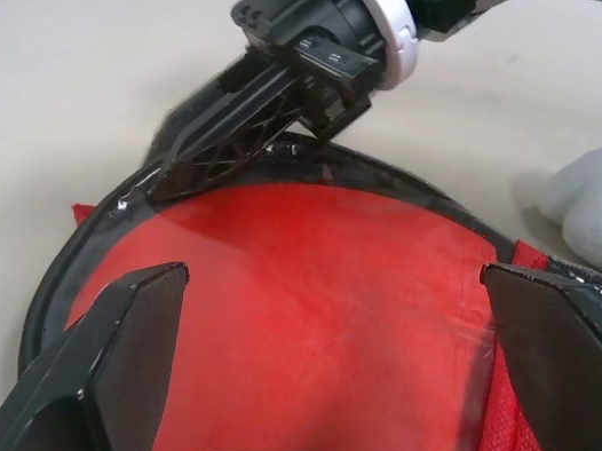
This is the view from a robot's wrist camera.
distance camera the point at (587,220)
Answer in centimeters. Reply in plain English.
From where the picture was taken, the point at (587,220) is about 21.2cm away.
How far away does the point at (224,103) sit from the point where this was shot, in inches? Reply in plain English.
The point at (224,103) has a depth from the camera of 7.3in.
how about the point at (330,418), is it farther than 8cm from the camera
Yes.
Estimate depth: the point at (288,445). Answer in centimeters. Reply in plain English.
The point at (288,445) is at a depth of 14.5cm.
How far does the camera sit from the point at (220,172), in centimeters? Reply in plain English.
In camera coordinates, the point at (220,172) has a depth of 20.0cm.
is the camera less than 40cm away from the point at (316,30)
Yes.
